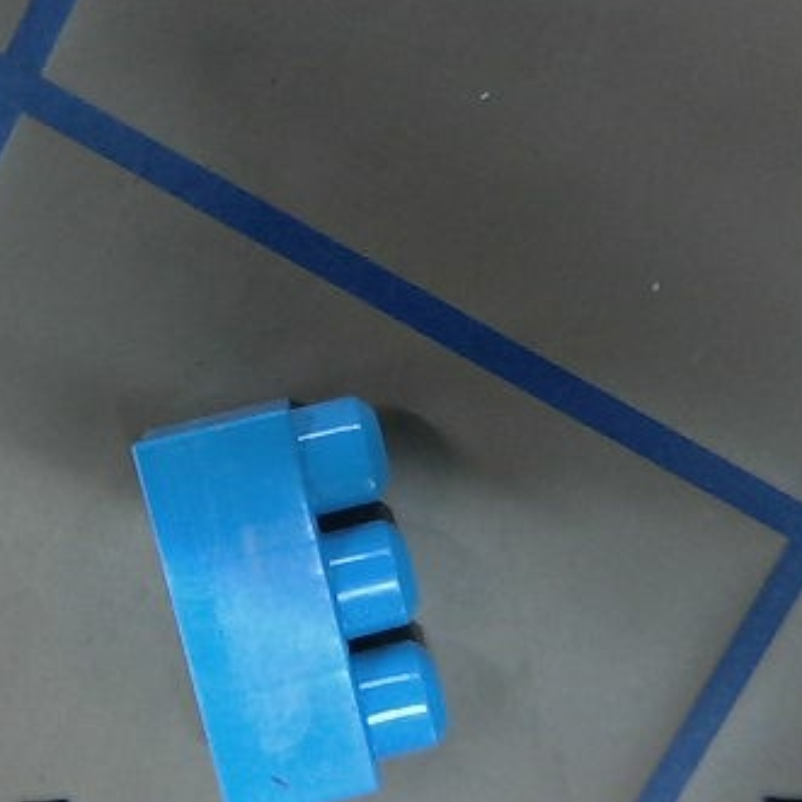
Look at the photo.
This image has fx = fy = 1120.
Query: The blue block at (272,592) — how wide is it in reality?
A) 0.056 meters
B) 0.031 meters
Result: A
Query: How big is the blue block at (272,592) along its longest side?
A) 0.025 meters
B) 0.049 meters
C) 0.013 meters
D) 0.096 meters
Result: D
